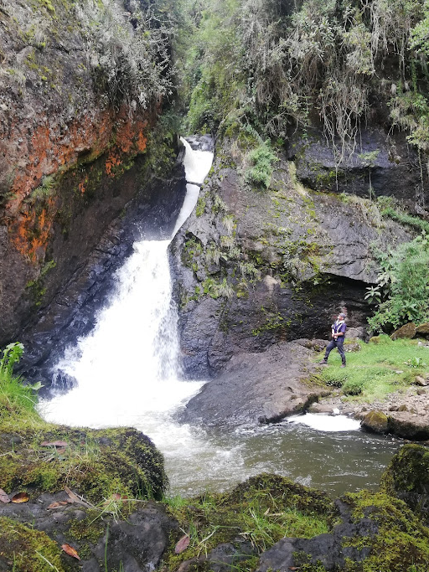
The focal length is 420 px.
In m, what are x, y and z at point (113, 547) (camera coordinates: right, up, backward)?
(-0.56, -1.46, -2.41)

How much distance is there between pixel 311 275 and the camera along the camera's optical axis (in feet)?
39.7

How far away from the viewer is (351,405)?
803cm

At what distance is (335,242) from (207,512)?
10.8m

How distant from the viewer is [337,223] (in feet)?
42.4

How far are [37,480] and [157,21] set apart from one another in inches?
623

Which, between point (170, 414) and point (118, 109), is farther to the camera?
point (118, 109)

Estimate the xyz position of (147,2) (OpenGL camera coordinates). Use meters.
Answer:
(-2.35, 9.92, -14.35)

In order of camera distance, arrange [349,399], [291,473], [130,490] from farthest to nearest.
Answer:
[349,399], [291,473], [130,490]

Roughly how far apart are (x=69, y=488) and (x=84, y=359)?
8508mm

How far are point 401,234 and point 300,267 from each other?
3780 mm

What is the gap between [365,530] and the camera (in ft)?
7.41

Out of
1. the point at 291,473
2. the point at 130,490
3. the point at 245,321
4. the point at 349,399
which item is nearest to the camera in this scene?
the point at 130,490

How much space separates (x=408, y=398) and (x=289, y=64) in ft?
37.9

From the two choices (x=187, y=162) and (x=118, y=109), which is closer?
(x=118, y=109)

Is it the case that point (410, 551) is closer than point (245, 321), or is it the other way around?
point (410, 551)

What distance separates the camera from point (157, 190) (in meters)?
15.2

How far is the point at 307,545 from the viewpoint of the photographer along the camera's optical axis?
7.10ft

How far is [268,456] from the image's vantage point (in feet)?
20.4

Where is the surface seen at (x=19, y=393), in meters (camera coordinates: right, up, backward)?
(-2.18, -1.20, -4.81)

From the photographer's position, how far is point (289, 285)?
1215 cm

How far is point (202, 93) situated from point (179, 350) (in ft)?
40.9

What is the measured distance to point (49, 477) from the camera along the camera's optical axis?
3.12 m
